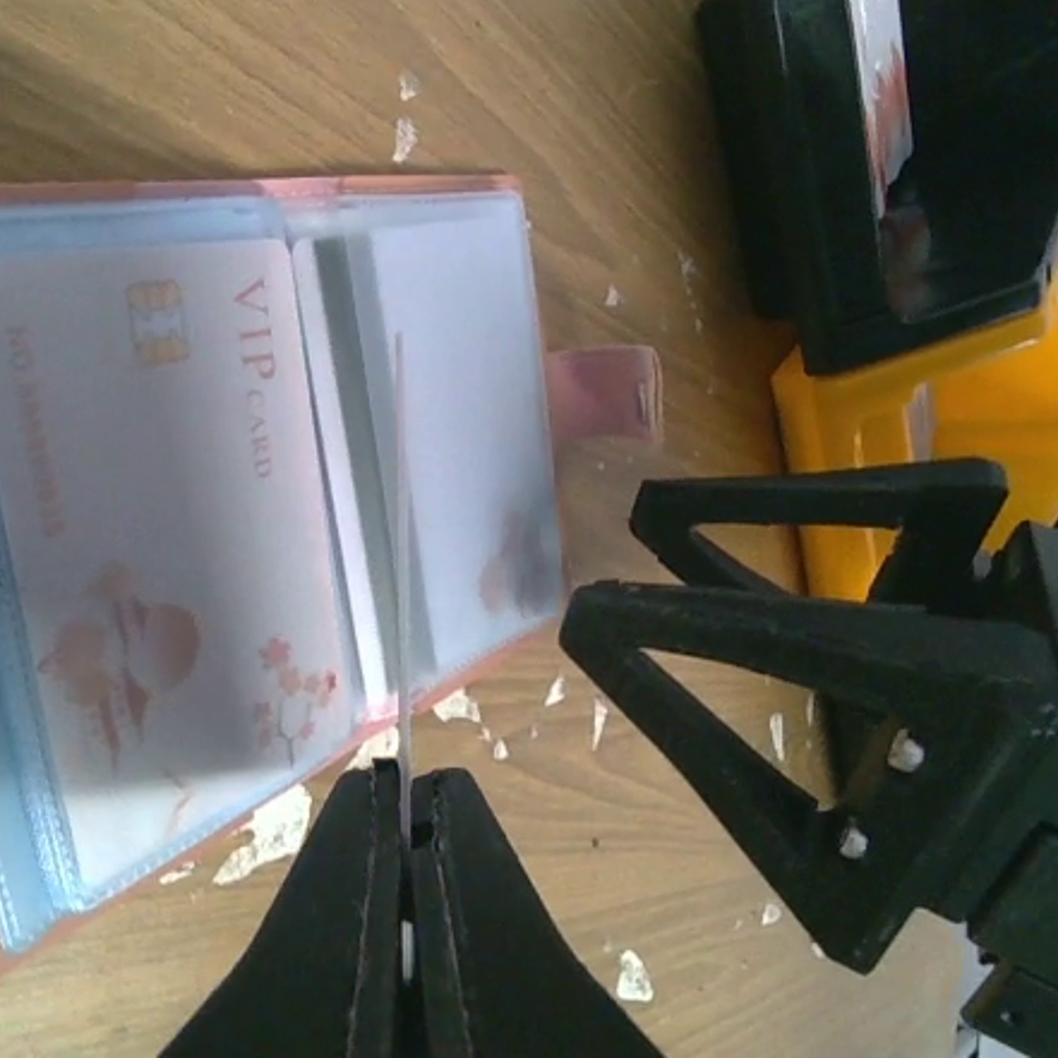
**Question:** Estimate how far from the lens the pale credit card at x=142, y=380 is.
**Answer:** 13.0 cm or so.

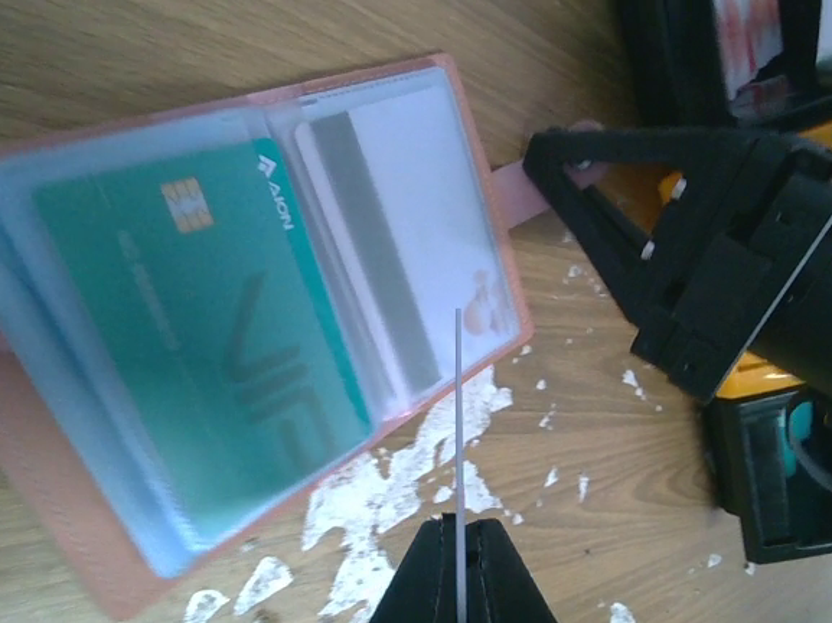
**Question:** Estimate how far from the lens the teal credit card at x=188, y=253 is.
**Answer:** 13.7 cm or so.

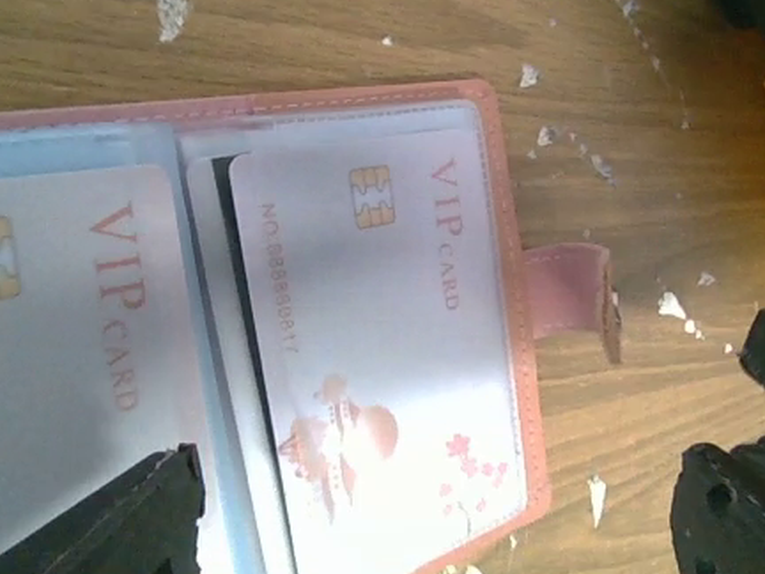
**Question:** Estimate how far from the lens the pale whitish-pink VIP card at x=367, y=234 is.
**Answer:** 13.2 cm or so.

